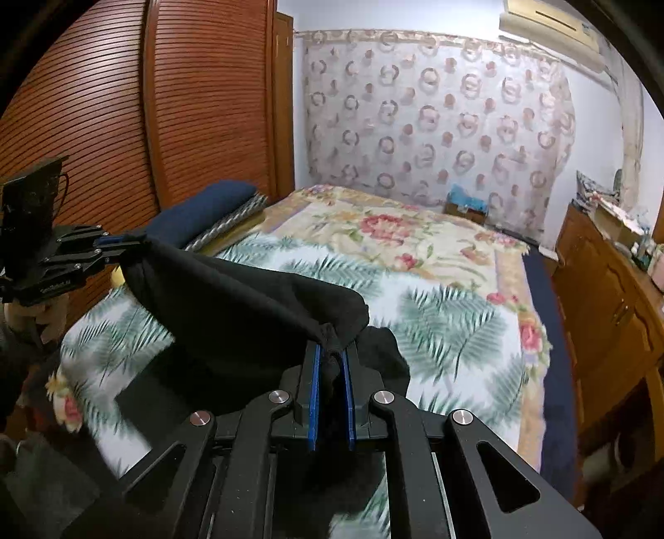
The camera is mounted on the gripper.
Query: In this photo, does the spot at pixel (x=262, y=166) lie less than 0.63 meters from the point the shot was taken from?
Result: No.
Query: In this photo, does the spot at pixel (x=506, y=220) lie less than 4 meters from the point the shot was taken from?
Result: Yes.
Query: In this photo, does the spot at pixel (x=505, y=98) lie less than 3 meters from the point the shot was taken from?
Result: Yes.
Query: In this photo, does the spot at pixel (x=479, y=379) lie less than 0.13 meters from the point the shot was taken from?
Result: No.
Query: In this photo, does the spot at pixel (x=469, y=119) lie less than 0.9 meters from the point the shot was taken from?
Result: No.
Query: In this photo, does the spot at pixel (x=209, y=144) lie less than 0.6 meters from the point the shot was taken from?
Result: No.
